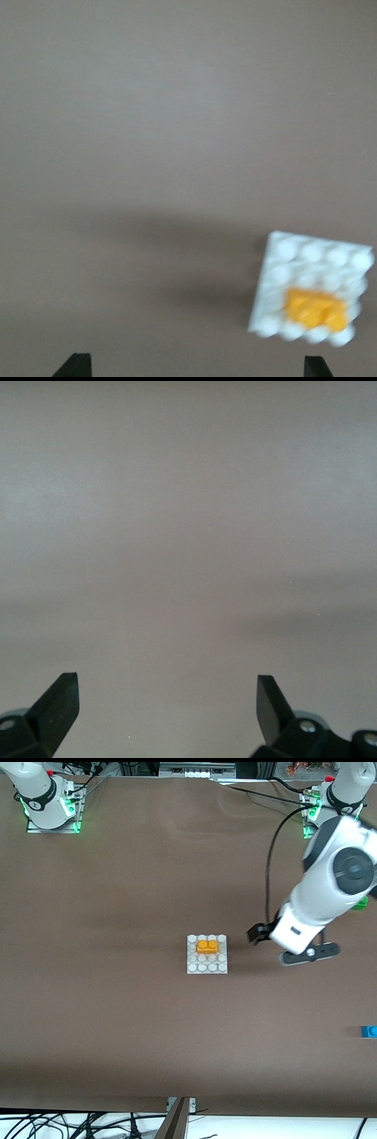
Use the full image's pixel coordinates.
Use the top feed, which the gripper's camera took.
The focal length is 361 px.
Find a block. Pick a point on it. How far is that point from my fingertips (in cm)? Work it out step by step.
Where the fingertips would meet: pixel (199, 362), depth ≈ 16.4 cm
Block: pixel (319, 309), depth ≈ 42.0 cm
Forward = object depth - fingertip depth = 42.0 - 16.4 = 25.6 cm
Right of the fingertips ≈ 12.5 cm
Down from the fingertips ≈ 3.5 cm
Total distance = sqrt(forward^2 + right^2 + down^2) = sqrt(25.6^2 + 12.5^2 + 3.5^2) = 28.7 cm
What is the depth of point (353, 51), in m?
0.405
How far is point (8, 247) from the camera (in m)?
0.404
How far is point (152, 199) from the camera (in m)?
0.412
